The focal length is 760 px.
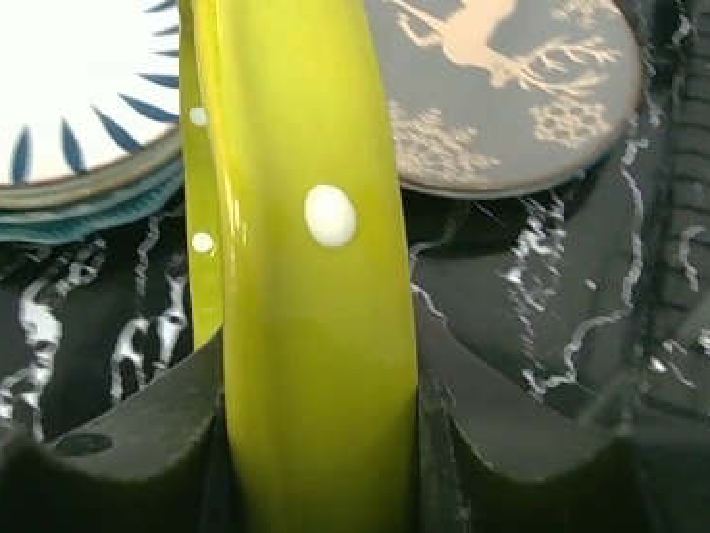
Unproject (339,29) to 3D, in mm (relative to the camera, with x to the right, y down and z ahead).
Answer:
(-2, -31, 96)

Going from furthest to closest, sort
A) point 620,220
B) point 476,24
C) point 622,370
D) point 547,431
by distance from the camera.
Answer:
point 476,24 → point 620,220 → point 622,370 → point 547,431

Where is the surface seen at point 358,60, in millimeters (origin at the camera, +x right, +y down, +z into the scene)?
(0, -27, 96)

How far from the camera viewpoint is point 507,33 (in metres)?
0.444

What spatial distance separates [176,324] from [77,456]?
0.293 metres

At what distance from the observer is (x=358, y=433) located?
9.2cm

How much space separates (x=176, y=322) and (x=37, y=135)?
0.115m

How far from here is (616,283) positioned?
1.242 ft

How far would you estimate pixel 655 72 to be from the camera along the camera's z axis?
0.456 m

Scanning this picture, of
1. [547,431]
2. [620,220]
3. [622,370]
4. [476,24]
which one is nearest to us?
[547,431]

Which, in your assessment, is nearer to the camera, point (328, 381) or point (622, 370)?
point (328, 381)

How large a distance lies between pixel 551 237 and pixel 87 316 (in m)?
0.234

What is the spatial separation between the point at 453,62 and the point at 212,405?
372 mm

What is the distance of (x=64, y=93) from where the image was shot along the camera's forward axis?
37.8 cm

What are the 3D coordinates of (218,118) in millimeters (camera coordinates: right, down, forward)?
(-17, -18, 90)

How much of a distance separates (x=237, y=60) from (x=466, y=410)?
0.049 m

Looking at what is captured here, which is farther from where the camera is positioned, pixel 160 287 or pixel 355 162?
pixel 160 287

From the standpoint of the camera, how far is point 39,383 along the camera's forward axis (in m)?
0.341

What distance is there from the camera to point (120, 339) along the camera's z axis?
1.160 ft

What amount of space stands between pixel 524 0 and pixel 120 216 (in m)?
0.276

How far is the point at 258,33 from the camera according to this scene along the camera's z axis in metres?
0.091

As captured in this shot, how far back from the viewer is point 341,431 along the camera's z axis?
0.298ft

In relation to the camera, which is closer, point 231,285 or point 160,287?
point 231,285
